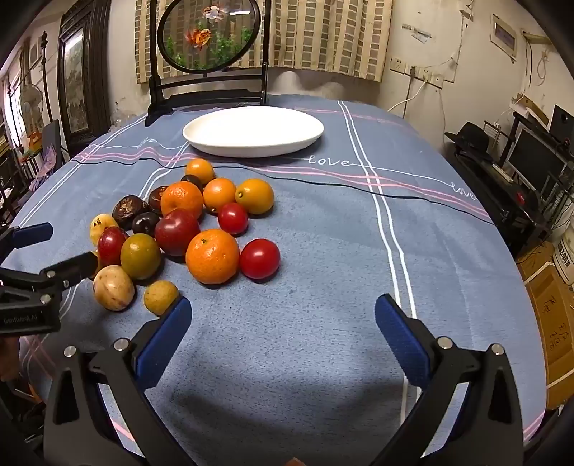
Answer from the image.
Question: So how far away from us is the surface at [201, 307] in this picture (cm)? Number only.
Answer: 15.2

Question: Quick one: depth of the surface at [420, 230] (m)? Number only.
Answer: 0.220

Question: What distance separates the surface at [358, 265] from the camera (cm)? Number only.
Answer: 18.7

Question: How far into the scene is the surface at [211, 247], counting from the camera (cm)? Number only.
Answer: 15.5

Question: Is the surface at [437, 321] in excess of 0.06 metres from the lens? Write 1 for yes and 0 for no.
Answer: 1

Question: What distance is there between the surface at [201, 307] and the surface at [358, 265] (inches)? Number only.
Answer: 5.3

